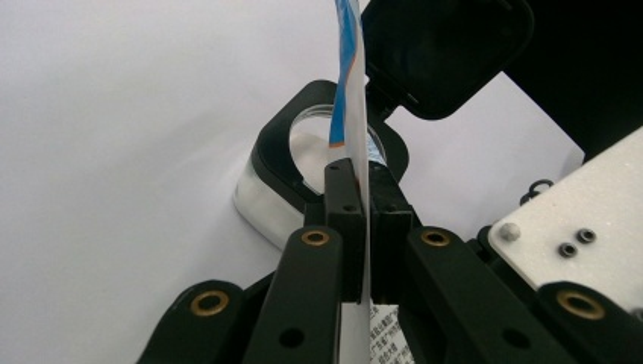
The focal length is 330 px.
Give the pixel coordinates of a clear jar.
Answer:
(304,172)

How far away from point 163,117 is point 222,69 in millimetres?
66

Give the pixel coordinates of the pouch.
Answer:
[363, 175]

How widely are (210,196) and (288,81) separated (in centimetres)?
12.6

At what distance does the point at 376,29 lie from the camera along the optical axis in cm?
17.6

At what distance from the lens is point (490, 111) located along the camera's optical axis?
0.385m

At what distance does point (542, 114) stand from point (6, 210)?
53.2 centimetres

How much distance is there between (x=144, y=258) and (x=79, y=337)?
0.154 ft

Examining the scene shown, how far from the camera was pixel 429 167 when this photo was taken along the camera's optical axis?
31.0 cm

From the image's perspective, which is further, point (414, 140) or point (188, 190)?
point (414, 140)

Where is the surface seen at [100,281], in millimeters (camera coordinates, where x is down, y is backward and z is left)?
(54, -178, 121)

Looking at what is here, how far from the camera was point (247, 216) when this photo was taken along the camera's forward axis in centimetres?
21.0

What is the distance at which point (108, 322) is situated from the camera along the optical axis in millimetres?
173

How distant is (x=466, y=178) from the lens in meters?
0.324

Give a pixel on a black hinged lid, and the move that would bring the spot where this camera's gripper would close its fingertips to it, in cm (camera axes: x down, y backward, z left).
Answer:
(443, 52), offset (-6.9, -5.6, -5.3)

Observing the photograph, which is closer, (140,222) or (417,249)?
(417,249)

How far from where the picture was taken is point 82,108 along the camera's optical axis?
8.30 inches

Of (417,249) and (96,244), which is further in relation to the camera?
(96,244)

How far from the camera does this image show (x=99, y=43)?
233mm

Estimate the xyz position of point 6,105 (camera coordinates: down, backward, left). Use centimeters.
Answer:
(-4.6, -19.5, 18.7)
